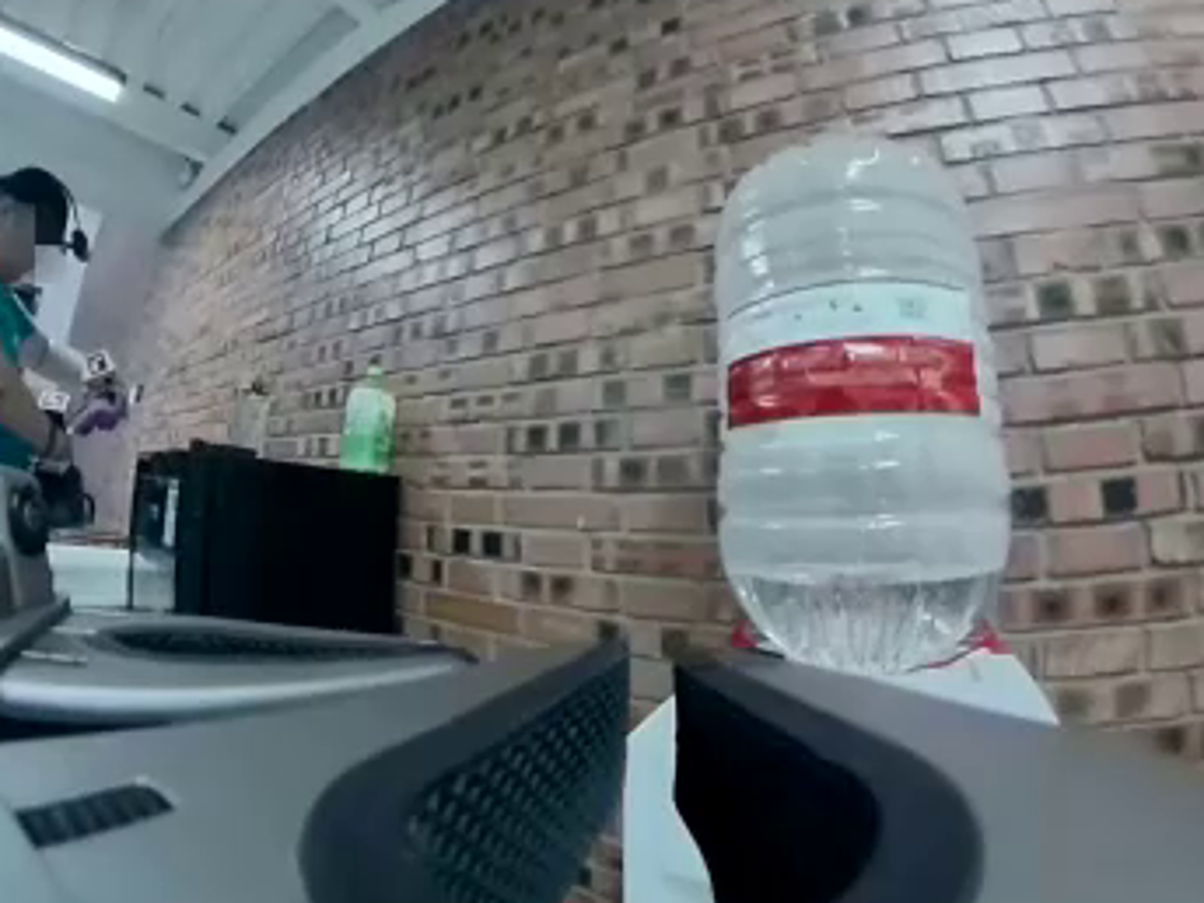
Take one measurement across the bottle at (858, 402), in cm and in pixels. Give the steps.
True span ~ 20.6 cm
Edges: (725, 409), (994, 396)
Span in pixels = sqrt((994 - 725)**2 + (409 - 396)**2) = 269 px
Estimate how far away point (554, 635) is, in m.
0.760
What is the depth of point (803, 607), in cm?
36.6
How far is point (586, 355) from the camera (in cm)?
82.9
